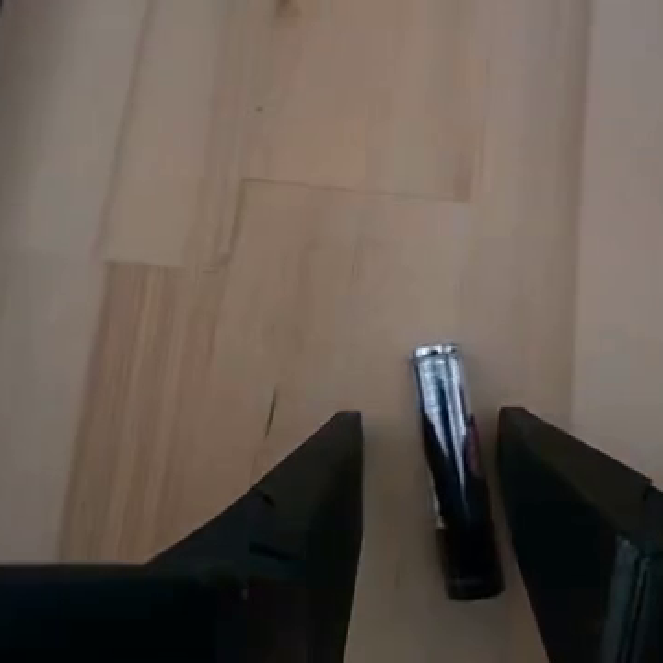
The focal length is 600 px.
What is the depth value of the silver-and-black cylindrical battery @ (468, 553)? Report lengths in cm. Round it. 10 centimetres
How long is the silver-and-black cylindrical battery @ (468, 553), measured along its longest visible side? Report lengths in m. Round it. 0.04 metres
